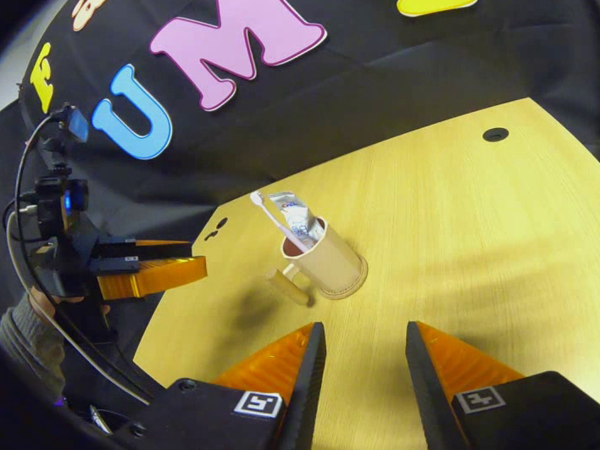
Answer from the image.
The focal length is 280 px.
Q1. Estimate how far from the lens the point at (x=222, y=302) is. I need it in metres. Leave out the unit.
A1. 0.571

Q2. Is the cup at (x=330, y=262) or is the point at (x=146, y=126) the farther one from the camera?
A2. point at (x=146, y=126)

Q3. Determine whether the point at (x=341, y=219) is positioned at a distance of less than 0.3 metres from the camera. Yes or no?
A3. No

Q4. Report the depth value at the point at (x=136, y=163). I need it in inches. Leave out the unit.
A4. 33.6

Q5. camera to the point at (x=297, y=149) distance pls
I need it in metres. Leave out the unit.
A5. 0.702

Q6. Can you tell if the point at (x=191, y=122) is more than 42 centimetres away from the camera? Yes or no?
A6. Yes

